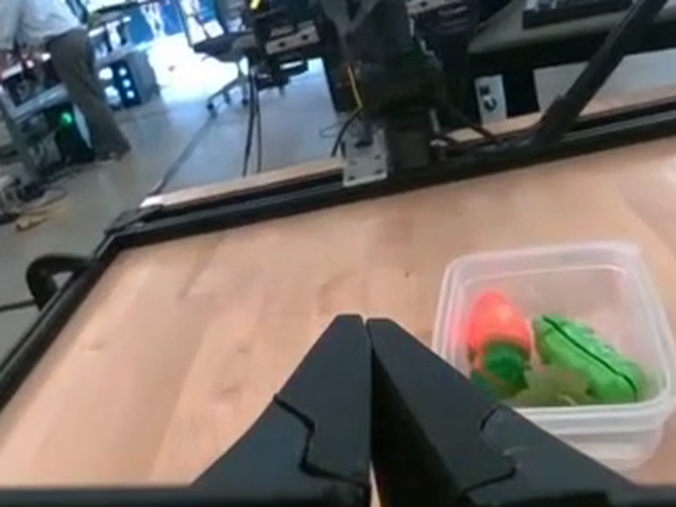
The nearer to the camera, of the green pod at (587,357) and the surface at (368,278), is the green pod at (587,357).
The surface at (34,428) appears at a camera distance of 50.1 cm.
The Euclidean distance from the surface at (528,132) to the green pod at (587,357) measures 41.2 cm.
The distance between the lens and the surface at (3,163) is 431.7 cm.
Checking the surface at (528,132) against the surface at (159,88), the farther from the camera turns out to be the surface at (159,88).
